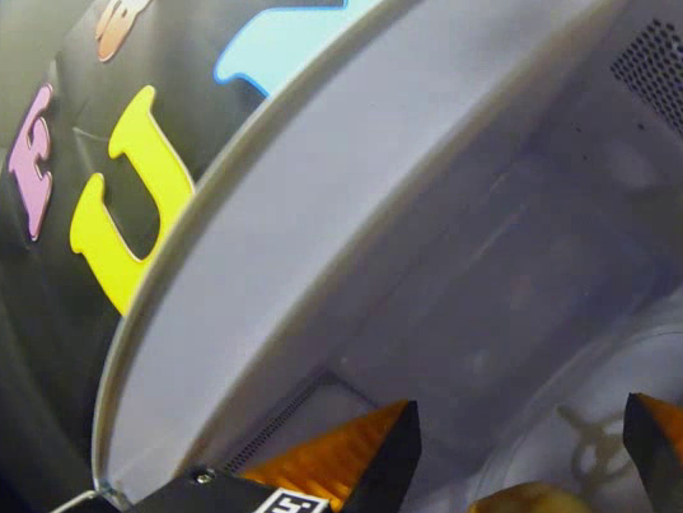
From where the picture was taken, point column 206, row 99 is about 485 mm away.
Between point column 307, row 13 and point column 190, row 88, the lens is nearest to point column 307, row 13.
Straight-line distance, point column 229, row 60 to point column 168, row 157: 155 mm.
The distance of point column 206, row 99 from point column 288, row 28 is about 140 mm.
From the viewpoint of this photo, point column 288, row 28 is 435 mm away.
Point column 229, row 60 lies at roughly 470 mm from the camera.
